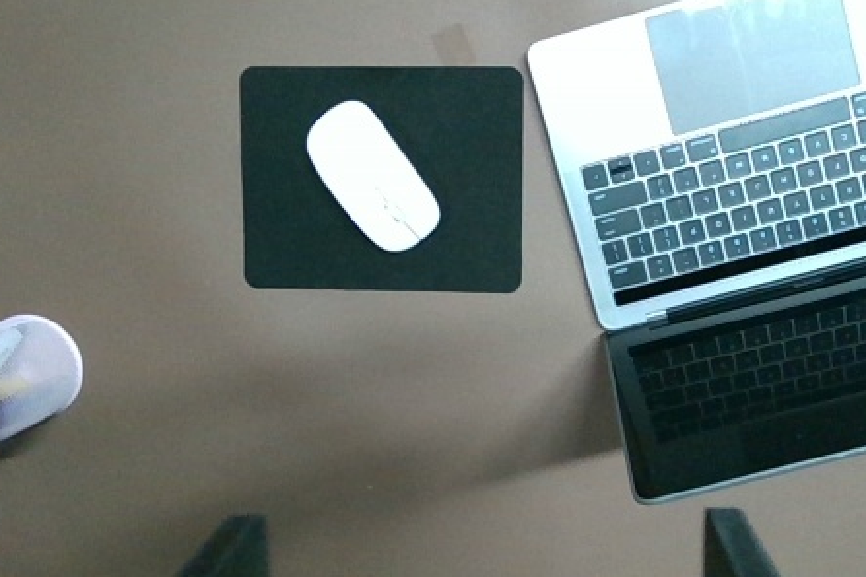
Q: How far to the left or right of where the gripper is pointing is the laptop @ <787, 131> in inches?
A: Should be 7.2 inches right.
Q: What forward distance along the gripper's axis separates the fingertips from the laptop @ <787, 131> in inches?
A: 14.5 inches more.
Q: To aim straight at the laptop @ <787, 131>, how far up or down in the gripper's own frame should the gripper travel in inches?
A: Roughly 4.3 inches up.
